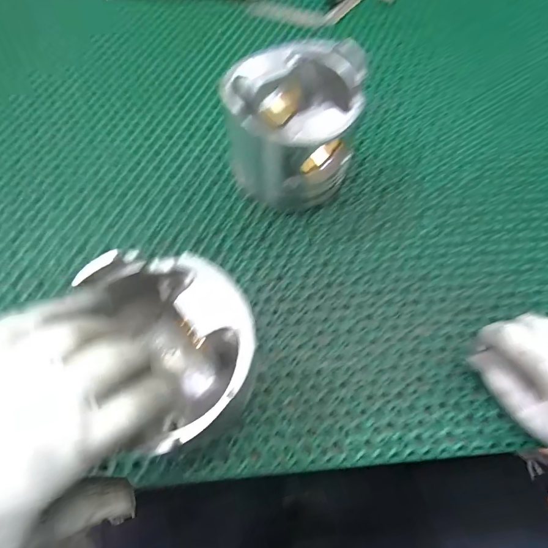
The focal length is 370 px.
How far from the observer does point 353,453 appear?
0.267 meters

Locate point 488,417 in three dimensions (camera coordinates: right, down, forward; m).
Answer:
(0.160, 0.107, 0.275)

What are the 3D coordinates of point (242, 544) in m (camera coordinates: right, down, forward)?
(-0.036, 0.309, 0.421)

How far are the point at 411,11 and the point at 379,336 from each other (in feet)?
1.466

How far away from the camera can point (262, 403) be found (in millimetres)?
281

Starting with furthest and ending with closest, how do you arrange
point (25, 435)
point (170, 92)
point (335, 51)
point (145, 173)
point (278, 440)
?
point (170, 92)
point (145, 173)
point (335, 51)
point (278, 440)
point (25, 435)

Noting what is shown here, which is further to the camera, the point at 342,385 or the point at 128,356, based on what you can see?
the point at 342,385

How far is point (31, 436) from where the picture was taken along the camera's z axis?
0.499 ft

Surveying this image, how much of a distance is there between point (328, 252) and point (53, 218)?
261 millimetres

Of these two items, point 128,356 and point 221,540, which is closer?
point 128,356

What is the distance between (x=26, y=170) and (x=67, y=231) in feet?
0.294

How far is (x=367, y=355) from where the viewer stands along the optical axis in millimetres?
296

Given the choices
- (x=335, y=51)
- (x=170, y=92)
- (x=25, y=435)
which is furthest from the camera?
(x=170, y=92)

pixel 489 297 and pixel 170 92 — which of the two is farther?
pixel 170 92

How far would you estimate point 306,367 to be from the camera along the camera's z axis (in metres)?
0.292

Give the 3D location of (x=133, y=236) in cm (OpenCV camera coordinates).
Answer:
(-13.0, -3.5, 34.0)

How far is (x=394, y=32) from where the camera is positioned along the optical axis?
46.8 cm

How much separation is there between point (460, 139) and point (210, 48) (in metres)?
0.311

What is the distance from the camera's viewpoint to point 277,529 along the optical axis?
1.372 feet

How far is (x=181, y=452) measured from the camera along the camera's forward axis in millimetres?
267

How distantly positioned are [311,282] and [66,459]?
0.709 feet

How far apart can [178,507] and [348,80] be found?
518 millimetres

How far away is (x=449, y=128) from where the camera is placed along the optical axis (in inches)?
15.63
